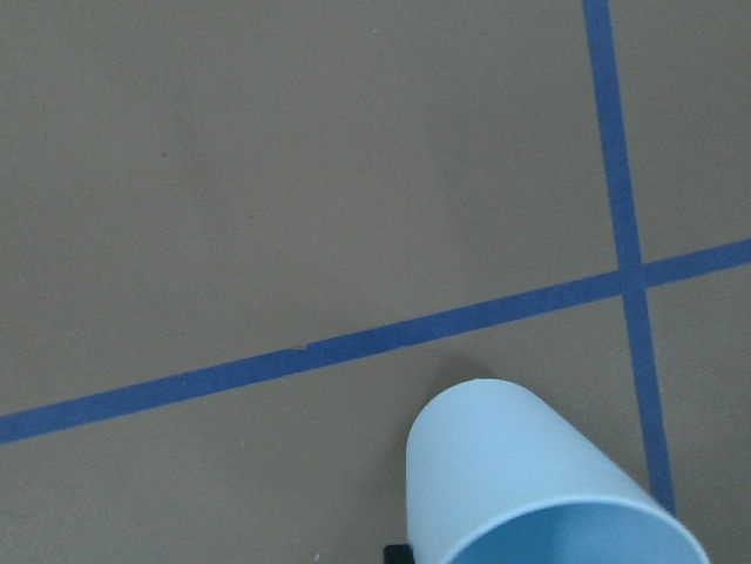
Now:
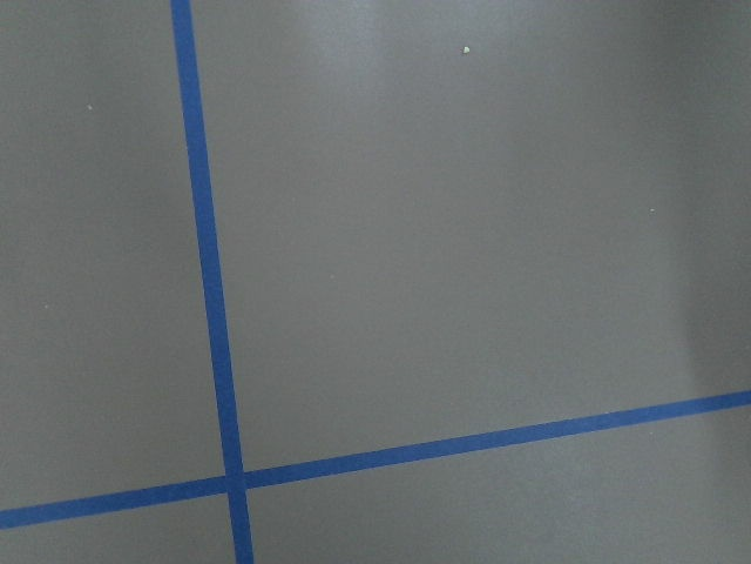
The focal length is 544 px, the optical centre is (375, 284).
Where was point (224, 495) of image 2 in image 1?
[619, 298]
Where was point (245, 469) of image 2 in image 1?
[644, 261]
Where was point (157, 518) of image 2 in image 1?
[534, 336]
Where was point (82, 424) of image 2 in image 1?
[431, 207]
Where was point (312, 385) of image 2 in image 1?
[725, 134]
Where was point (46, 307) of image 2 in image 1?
[371, 34]
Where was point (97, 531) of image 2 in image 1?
[459, 359]
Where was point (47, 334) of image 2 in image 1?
[376, 75]
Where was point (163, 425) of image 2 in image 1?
[536, 203]
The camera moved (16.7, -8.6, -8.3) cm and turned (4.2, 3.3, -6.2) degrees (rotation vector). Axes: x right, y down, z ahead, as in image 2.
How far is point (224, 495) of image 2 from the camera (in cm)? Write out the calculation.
Same point in image 1: (619, 298)
Lens distortion: small
Without the rotation = (619, 298) rotated by (-4.2, -3.3, 6.2) degrees = (579, 361)
Shift in x = 579 - 224 = 355 px
Pixels from centre = 579 - 375 = 204 px
Depth = (focal length * move right - pixels from centre * move ahead) / shift = (544 * 16.7 - 204 * (-8.3)) / 355 = (9084.8 - (-1693.2)) / 355 = 10778 / 355 = 30.4 cm
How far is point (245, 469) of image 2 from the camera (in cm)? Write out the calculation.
Same point in image 1: (644, 261)
Lens distortion: small
Without the rotation = (644, 261) rotated by (-4.2, -3.3, 6.2) degrees = (605, 328)
Shift in x = 605 - 245 = 360 px
Pixels from centre = 605 - 375 = 230 px
Depth = (focal length * move right - pixels from centre * move ahead) / shift = (544 * 16.7 - 230 * (-8.3)) / 360 = (9084.8 - (-1909)) / 360 = 10993.8 / 360 = 30.5 cm
